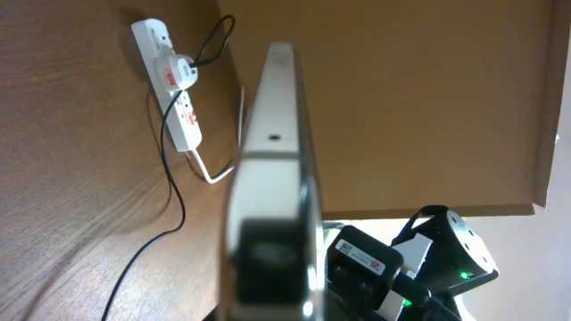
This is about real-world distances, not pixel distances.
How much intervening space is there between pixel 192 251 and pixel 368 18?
0.650 meters

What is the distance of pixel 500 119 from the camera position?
0.727 metres

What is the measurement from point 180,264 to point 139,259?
9.4 centimetres

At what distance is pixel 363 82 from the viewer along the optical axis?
75.9cm

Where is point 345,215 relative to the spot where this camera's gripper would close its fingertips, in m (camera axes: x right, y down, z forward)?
(0.189, 0.140, 0.827)

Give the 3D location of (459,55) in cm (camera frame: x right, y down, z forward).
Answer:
(41.5, -25.3, 69.0)

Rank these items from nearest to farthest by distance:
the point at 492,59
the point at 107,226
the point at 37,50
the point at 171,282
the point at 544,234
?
1. the point at 37,50
2. the point at 107,226
3. the point at 171,282
4. the point at 492,59
5. the point at 544,234

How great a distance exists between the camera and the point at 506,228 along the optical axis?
2167mm

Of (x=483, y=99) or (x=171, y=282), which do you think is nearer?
(x=171, y=282)

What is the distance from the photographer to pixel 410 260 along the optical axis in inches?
9.28

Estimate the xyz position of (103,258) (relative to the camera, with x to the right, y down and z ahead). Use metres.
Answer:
(-0.204, 0.108, 0.319)

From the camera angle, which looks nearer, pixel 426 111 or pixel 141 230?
pixel 141 230

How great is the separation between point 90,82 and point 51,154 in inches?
4.02

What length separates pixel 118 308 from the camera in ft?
1.082

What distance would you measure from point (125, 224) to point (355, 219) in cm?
70.5

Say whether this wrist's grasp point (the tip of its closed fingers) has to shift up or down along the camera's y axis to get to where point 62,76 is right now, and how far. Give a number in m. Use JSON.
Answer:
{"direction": "up", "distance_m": 0.123}

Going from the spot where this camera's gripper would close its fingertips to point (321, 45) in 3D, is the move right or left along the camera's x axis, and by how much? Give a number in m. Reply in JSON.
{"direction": "right", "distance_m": 0.091}

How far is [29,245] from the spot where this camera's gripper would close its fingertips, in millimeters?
275

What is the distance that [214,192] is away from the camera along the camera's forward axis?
1.978 ft

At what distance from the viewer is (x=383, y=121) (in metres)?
0.789

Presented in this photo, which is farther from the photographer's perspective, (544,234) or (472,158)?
(544,234)

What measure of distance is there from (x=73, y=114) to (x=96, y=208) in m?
0.105

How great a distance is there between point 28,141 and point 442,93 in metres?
0.800

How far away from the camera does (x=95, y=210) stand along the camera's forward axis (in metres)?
0.320

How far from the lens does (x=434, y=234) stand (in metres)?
0.246

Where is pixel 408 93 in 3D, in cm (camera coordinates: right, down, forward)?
(31.4, -17.5, 74.6)

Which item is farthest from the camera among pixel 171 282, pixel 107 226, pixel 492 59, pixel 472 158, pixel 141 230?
pixel 472 158
